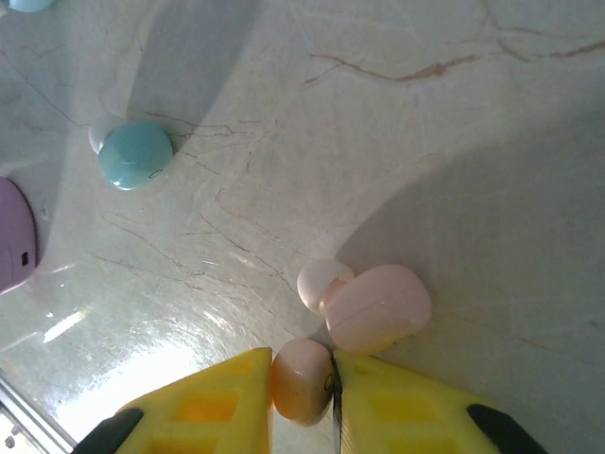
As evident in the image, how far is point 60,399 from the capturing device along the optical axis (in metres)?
0.223

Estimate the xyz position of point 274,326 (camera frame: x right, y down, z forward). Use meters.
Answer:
(-0.006, 0.027, 0.101)

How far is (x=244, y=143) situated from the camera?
3.42 inches

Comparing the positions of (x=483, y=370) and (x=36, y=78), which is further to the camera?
(x=36, y=78)

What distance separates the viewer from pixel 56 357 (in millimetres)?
204

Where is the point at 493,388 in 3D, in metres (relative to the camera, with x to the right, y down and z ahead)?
(0.039, 0.032, 0.073)

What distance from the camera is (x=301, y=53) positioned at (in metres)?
0.072

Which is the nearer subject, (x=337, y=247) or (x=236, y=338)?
(x=337, y=247)

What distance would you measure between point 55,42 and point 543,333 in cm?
14.8

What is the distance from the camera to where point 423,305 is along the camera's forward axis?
0.233ft

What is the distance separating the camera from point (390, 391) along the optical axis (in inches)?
2.74

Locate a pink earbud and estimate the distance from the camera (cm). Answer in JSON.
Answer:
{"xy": [302, 378], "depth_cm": 8.4}

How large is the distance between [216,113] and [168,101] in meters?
0.016

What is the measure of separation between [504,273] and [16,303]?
248 millimetres

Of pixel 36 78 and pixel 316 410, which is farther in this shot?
pixel 36 78

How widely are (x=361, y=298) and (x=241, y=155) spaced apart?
44mm

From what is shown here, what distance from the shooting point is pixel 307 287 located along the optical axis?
8.1 centimetres

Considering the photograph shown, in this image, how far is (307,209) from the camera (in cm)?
8.3
